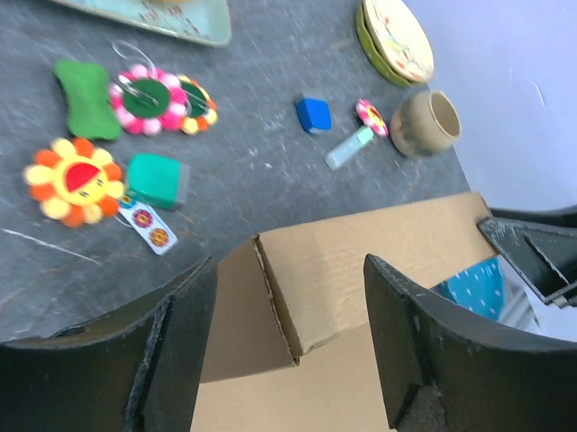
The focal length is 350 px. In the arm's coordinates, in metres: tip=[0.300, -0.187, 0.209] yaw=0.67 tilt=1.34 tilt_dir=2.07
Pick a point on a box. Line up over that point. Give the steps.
Box: at (291, 296)
Where the gripper would land: (263, 271)
Gap right in the image ≈ 0.013 m
Gap up in the image ≈ -0.011 m
Image right, in the arm's axes = (cos(yaw), sin(yaw)) = (cos(0.67), sin(0.67)) = (0.784, 0.621)
Image up, in the arm's axes = (-sin(yaw), cos(yaw)) = (-0.621, 0.784)
Move = gap right × image right + gap up × image up = 0.013 × (0.784, 0.621) + (-0.011) × (-0.621, 0.784) = (0.017, -0.001) m
New position = tip + move = (0.300, -0.187) + (0.017, -0.001) = (0.317, -0.188) m
Length of the move = √(0.017² + (-0.001)²) = 0.017 m
Lined up already (within 0.02 m)? 0.017 < 0.02, so yes
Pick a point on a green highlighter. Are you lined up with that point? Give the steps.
Green highlighter: at (157, 179)
Where the gripper would land: (263, 271)
Gap right in the image ≈ -0.022 m
Gap up in the image ≈ 0.111 m
Image right, in the arm's axes = (cos(yaw), sin(yaw)) = (cos(0.67), sin(0.67)) = (0.784, 0.621)
Image up, in the arm's axes = (-sin(yaw), cos(yaw)) = (-0.621, 0.784)
Move = gap right × image right + gap up × image up = -0.022 × (0.784, 0.621) + 0.111 × (-0.621, 0.784) = (-0.086, 0.073) m
New position = tip + move = (0.300, -0.187) + (-0.086, 0.073) = (0.214, -0.114) m
Length of the move = √((-0.086)² + 0.073²) = 0.113 m
Lined up (within 0.02 m)? 0.113 ≥ 0.02, so no
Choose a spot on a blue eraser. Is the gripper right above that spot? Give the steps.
Blue eraser: at (313, 112)
Where the gripper would land: (263, 271)
Gap right in the image ≈ 0.155 m
Gap up in the image ≈ 0.269 m
Image right, in the arm's axes = (cos(yaw), sin(yaw)) = (cos(0.67), sin(0.67)) = (0.784, 0.621)
Image up, in the arm's axes = (-sin(yaw), cos(yaw)) = (-0.621, 0.784)
Move = gap right × image right + gap up × image up = 0.155 × (0.784, 0.621) + 0.269 × (-0.621, 0.784) = (-0.046, 0.307) m
New position = tip + move = (0.300, -0.187) + (-0.046, 0.307) = (0.254, 0.120) m
Length of the move = √((-0.046)² + 0.307²) = 0.310 m
Lined up (within 0.02 m)? 0.310 ≥ 0.02, so no
